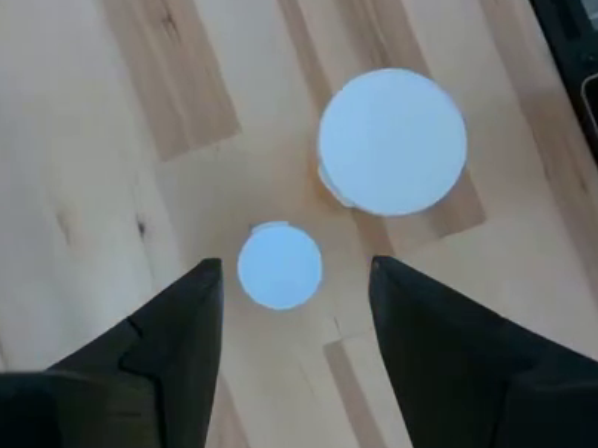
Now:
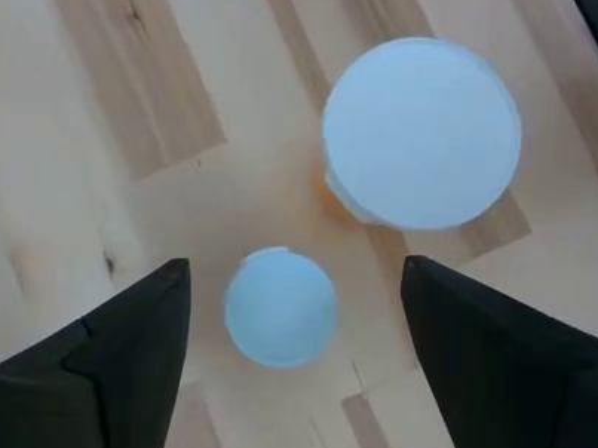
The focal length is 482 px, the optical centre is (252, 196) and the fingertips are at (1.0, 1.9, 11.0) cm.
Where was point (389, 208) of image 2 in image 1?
[366, 198]
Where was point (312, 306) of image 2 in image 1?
[304, 269]
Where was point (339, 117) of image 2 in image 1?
[331, 128]
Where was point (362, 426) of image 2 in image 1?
[339, 369]
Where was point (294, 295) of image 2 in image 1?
[290, 260]
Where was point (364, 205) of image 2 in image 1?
[346, 195]
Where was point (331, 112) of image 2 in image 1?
[328, 117]
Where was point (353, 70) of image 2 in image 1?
[345, 92]
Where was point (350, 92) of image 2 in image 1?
[341, 114]
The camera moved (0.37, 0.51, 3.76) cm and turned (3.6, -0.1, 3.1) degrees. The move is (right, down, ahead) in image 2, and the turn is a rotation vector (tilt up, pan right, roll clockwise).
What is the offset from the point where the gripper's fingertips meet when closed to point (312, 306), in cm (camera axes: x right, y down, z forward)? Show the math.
Same point in image 1: (304, 269)
Lens distortion: small
With the camera's turn undone = (304, 269) rotated by (-3.6, 0.1, -3.1) degrees = (310, 297)
Shift in y = 297 - 306 = -9 px, too small to triangulate
Depth ~ 11.0 cm
Right of the camera = (x - centre x) * depth / focal length = (312 - 252) * 11.0 / 482 = 1.4 cm
Down from the camera = (y - centre y) * depth / focal length = (306 - 196) * 11.0 / 482 = 2.5 cm
From the fingertips = (right, down, depth) - fingertips = (1.4, 2.5, 11.0) - (1.0, 1.9, 11.0) = (0.4, 0.6, 0.0) cm
Would closing now pinch that exact spot? yes
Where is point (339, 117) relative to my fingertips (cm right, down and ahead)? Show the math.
Same point in image 1: (331, 128)
Lens distortion: small
With the camera's turn undone = (331, 128) rotated by (-3.6, 0.1, -3.1) degrees = (328, 154)
Shift in y = 154 - 117 = 37 px
Pixels from centre = 154 - 196 = -42 px
Depth = (focal length * move down - pixels from centre * move ahead) / shift = (482 * 0.51 - (-42) * 3.76) / 37 = (245.82 - (-157.92)) / 37 = 403.74 / 37 = 10.9 cm
Right of the camera = (x - centre x) * depth / focal length = (339 - 252) * 10.9 / 482 = 2.0 cm
Down from the camera = (y - centre y) * depth / focal length = (117 - 196) * 10.9 / 482 = -1.8 cm
From the fingertips = (right, down, depth) - fingertips = (2.0, -1.8, 10.9) - (1.0, 1.9, 11.0) = (1.0, -3.7, -0.1) cm
Would closing now pinch that exact spot? no
